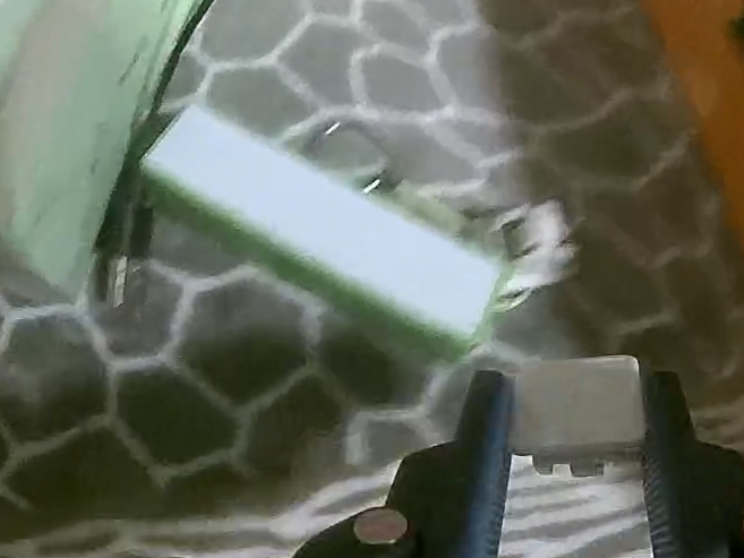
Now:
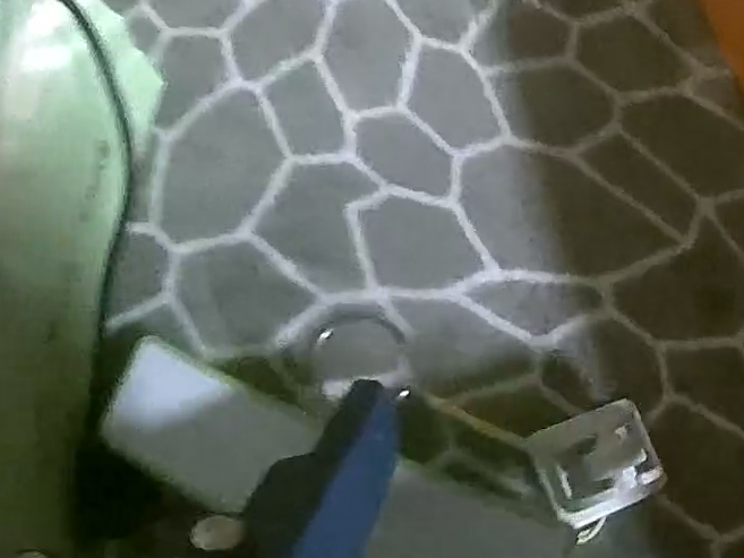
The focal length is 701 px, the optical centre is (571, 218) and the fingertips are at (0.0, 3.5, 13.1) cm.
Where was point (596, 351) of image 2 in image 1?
[528, 174]
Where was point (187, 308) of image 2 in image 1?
[215, 106]
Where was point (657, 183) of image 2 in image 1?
[585, 74]
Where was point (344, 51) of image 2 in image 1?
out of view
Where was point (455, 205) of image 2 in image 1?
[431, 64]
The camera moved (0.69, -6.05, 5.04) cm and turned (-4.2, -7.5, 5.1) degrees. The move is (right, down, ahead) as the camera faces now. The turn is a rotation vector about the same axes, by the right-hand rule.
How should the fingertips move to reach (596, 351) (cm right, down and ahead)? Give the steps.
Same point in image 1: (528, 174)
Lens distortion: small
With the camera's turn undone = (528, 174) rotated by (4.2, 7.5, -5.1) degrees = (614, 122)
Shift in y = 122 − 351 = -229 px
Pixels from centre = 122 − 218 = -96 px
Depth = (focal length × move down − pixels from centre × move ahead) ÷ shift = (701 × (-6.05) − (-96) × 5.04) ÷ (-229) = (-4241.05 − (-483.84)) ÷ (-229) = -3757.21 ÷ (-229) = 16.4 cm
Right of the camera = (x − centre x) × depth ÷ focal length = (596 − 571) × 16.4 ÷ 701 = 0.6 cm
Down from the camera = (y − centre y) × depth ÷ focal length = (351 − 218) × 16.4 ÷ 701 = 3.1 cm
Offset = (right, down, depth) − fingertips = (0.6, 3.1, 16.4) − (0.0, 3.5, 13.1) = (0.6, -0.4, 3.3) cm
Would closing now pinch that exact spot? no
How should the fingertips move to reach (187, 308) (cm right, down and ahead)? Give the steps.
Same point in image 1: (215, 106)
Lens distortion: too large to triangulate
Depth by eye ≈ 14.8 cm
Right of the camera ≈ -9.1 cm
Down from the camera ≈ 2.1 cm
Offset = (right, down, depth) − fingertips = (-9.1, 2.1, 14.8) − (0.0, 3.5, 13.1) = (-9.1, -1.4, 1.7) cm
Would closing now pinch that exact spot? no
